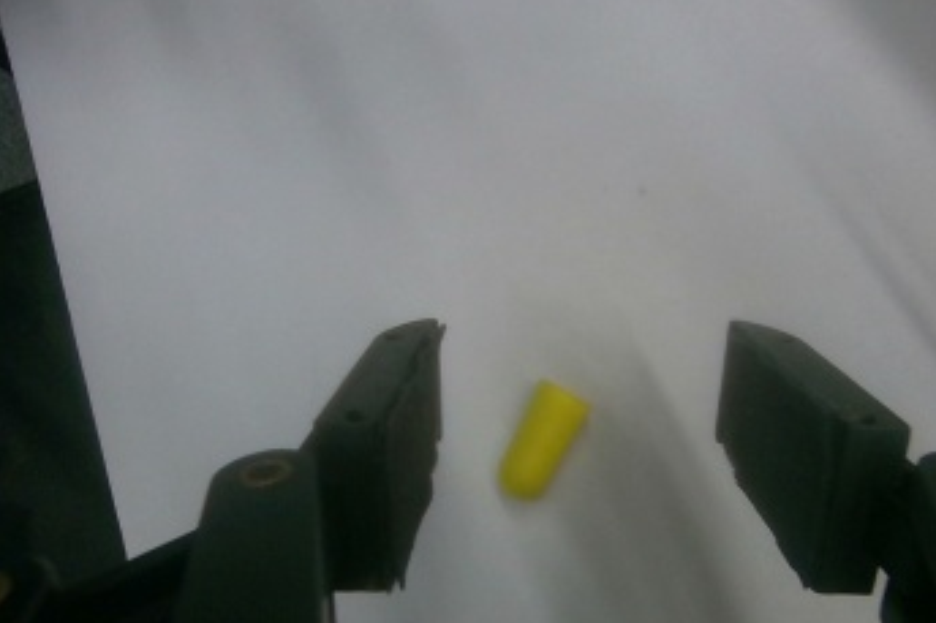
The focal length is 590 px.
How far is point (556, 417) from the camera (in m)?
0.12
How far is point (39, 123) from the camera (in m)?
0.17
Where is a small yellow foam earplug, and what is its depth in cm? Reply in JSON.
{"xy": [540, 439], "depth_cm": 12.1}
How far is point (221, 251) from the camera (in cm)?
15.0
